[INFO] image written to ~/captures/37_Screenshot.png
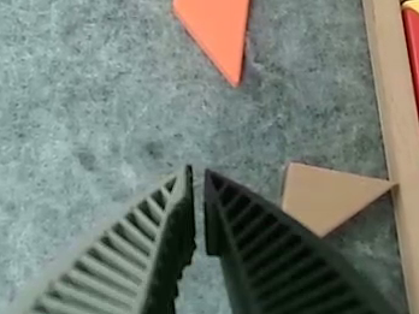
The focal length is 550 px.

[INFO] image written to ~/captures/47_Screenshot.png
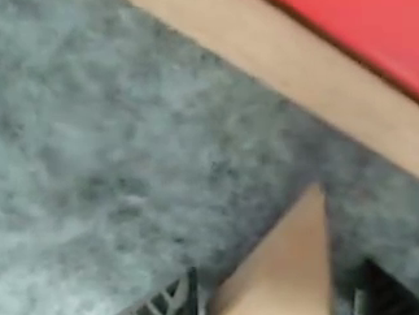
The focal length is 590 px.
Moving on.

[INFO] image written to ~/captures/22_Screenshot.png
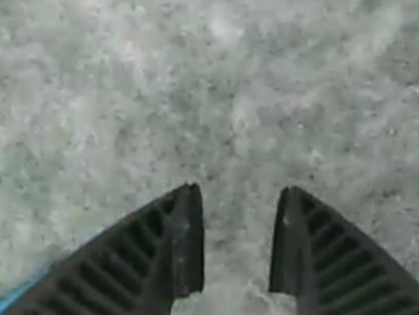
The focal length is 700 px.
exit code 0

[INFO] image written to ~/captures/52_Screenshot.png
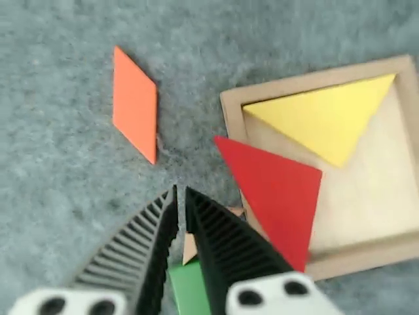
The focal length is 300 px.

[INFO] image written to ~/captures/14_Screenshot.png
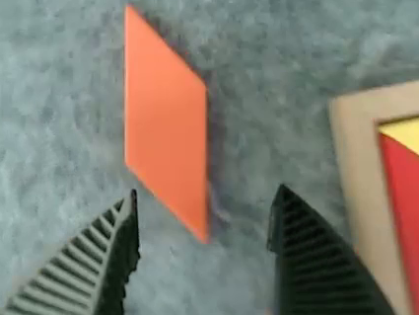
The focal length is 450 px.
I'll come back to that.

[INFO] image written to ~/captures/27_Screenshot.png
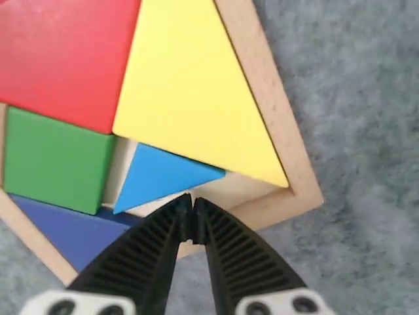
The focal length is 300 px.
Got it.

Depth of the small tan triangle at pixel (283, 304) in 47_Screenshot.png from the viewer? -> 4.7 in
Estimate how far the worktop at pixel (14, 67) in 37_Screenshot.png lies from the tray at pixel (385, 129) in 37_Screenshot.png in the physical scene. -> 4.8 in
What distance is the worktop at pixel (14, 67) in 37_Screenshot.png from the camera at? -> 7.1 in
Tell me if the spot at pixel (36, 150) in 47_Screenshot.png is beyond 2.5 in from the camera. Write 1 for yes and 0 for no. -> 1
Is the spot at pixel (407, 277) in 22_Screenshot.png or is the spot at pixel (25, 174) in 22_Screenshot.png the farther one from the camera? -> the spot at pixel (25, 174) in 22_Screenshot.png
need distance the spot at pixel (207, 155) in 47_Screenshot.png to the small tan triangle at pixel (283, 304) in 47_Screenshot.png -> 1.4 in
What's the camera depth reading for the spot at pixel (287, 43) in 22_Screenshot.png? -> 5.3 in
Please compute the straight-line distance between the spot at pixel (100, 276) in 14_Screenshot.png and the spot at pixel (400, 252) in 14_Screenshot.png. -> 4.0 in
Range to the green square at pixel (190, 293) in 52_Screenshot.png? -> 6.3 in
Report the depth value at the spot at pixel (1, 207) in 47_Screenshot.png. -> 4.6 in
